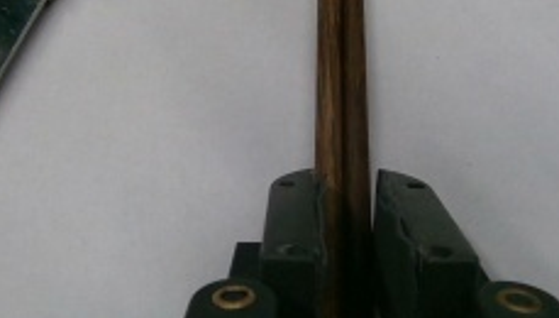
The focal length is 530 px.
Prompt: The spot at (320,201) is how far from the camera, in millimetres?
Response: 87

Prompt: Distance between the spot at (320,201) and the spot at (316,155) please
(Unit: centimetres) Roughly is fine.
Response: 2

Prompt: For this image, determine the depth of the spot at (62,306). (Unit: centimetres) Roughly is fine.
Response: 10

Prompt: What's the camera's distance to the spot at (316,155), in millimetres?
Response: 106

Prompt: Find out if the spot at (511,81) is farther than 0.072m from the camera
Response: yes

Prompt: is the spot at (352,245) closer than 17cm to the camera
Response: yes

